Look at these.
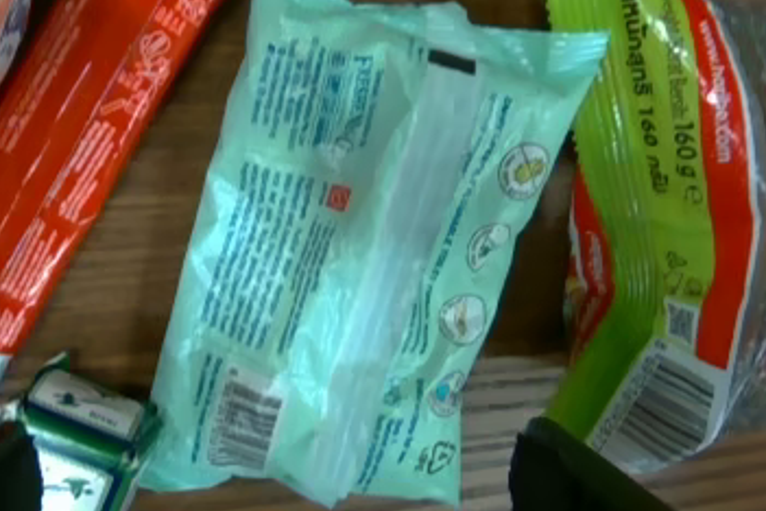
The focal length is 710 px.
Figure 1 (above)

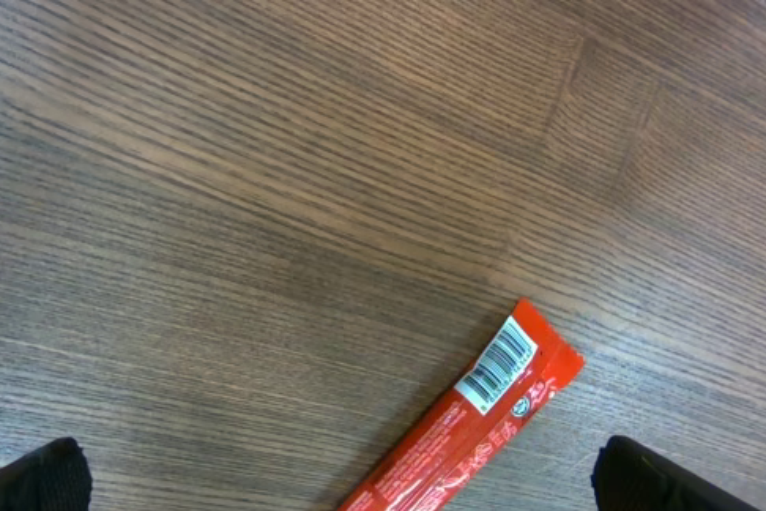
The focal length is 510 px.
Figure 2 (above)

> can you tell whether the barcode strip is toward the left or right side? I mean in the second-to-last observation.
left
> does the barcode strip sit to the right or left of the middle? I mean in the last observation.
right
